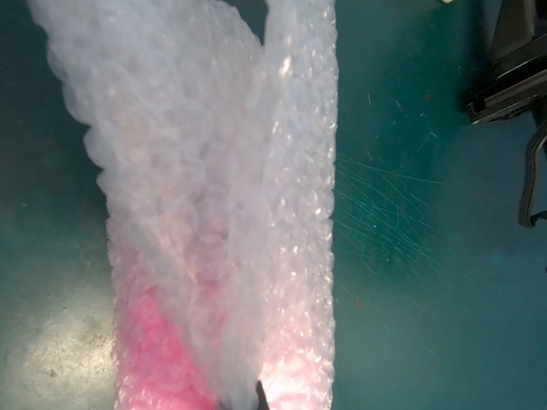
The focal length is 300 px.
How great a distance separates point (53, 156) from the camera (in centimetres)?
12.6

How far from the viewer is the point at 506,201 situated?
26.1 centimetres

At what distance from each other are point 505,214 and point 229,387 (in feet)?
0.884

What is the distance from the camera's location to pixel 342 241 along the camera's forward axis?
201mm

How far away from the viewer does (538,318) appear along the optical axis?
12.25 inches

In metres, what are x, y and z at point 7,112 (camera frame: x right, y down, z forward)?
(-0.113, -0.037, 0.116)

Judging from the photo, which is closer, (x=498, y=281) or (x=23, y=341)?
(x=23, y=341)

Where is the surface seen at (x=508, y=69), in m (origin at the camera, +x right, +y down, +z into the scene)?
(0.132, -0.072, 0.186)

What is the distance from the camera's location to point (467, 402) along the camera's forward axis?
290mm

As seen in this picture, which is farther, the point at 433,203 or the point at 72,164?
the point at 433,203

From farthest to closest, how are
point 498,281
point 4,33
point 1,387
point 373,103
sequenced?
point 498,281, point 373,103, point 1,387, point 4,33

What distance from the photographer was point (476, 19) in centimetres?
21.5

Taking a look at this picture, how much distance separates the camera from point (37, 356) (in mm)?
137

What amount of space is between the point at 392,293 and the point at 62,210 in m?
0.213

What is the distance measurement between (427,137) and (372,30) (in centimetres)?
7.7

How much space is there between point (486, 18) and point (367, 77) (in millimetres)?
103

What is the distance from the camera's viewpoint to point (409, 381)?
25.2 centimetres

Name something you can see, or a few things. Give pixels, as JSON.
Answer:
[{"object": "bubbles", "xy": [151, 343]}]
